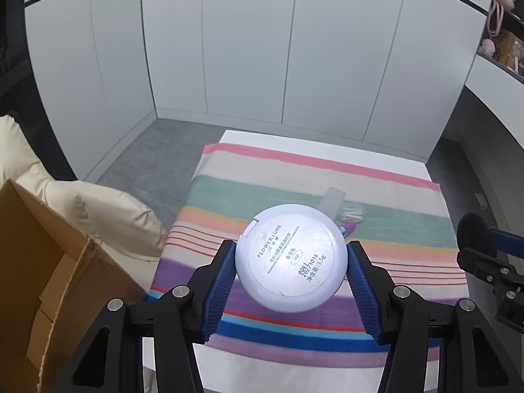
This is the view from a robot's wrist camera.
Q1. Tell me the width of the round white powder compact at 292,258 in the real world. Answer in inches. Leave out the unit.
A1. 2.1

